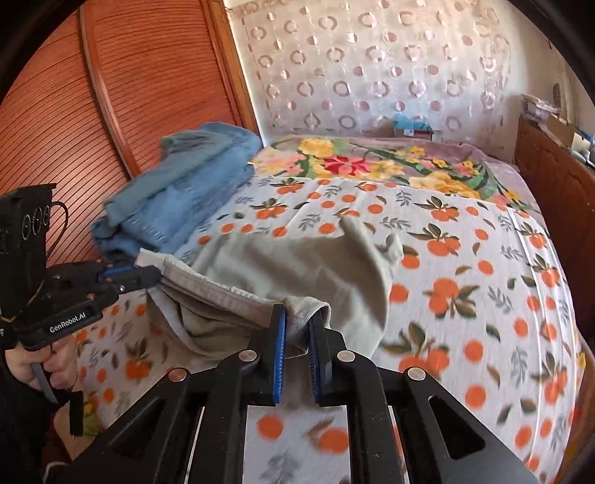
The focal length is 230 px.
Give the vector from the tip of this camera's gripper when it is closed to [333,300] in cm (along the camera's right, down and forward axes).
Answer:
(3.1, 0.0, 5.5)

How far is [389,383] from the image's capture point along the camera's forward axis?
0.065 metres

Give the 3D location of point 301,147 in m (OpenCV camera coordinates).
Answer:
(0.033, -0.574, 1.117)

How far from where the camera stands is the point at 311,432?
130 mm

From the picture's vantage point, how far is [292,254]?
0.236 meters

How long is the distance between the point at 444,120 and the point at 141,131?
6.645 feet

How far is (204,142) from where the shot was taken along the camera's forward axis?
30.0 centimetres

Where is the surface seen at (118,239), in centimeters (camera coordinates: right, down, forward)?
(-24.4, -2.3, 24.5)

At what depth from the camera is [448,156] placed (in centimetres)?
88.5

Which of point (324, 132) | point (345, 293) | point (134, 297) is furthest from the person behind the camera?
point (324, 132)

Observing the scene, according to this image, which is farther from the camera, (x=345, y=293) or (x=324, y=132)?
(x=324, y=132)

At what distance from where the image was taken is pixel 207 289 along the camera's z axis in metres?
0.148

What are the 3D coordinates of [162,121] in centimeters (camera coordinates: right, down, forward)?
(-54.2, -55.2, 69.8)

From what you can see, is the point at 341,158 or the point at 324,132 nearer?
the point at 341,158

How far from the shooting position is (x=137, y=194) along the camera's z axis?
227 mm

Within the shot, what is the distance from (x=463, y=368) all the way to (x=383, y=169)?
0.904 m

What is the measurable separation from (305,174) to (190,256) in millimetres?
718

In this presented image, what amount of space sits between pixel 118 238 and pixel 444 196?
47.2 cm

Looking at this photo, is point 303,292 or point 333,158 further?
point 333,158

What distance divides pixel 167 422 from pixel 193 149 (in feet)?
1.116

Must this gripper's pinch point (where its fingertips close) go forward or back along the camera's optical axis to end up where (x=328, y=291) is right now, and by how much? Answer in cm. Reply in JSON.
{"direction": "forward", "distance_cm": 6.3}

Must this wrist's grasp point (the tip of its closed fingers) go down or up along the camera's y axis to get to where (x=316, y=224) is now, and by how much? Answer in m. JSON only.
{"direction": "up", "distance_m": 0.077}

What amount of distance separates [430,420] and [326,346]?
0.164 feet

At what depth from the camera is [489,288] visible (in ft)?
0.557

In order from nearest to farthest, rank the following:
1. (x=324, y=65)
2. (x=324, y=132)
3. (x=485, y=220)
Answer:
(x=485, y=220)
(x=324, y=65)
(x=324, y=132)

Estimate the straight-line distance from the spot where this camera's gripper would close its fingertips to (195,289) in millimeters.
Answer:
77

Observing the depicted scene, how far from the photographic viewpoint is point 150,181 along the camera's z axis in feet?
0.786
